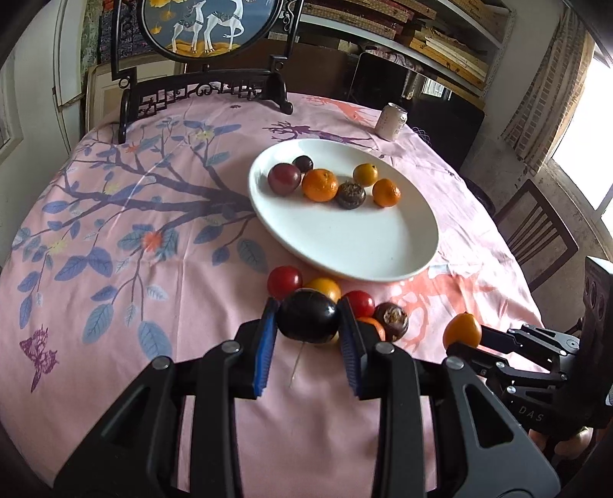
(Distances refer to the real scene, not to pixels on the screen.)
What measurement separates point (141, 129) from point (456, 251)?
2.005 ft

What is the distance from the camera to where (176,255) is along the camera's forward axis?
0.206 m

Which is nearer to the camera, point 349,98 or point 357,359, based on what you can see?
point 357,359

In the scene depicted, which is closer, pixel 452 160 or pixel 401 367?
pixel 401 367

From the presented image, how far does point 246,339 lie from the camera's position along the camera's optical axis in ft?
0.261

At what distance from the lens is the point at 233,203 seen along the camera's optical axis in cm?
26.5

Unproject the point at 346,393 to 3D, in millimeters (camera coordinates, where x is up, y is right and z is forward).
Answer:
(-125, 33, 165)

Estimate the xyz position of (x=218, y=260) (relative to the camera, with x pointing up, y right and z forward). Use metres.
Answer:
(-0.017, -0.085, 0.216)

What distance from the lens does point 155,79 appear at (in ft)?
1.024

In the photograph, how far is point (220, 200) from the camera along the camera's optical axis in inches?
10.47

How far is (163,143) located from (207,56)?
220 mm

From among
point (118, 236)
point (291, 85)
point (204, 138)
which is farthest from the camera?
point (291, 85)

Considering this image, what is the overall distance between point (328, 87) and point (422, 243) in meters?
1.098

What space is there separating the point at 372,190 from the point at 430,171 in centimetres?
25.9

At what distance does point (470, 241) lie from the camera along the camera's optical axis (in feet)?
1.115

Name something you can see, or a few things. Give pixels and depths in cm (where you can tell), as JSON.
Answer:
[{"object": "round painted screen", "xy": [208, 23]}, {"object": "white oval plate", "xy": [345, 245], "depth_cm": 26.1}, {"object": "wooden chair", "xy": [536, 233]}, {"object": "dark purple plum", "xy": [308, 321], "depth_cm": 11.0}, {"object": "drink can", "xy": [391, 122], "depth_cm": 48.6}]

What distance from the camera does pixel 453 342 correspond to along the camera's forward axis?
0.492 ft

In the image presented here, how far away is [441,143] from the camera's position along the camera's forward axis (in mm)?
1234
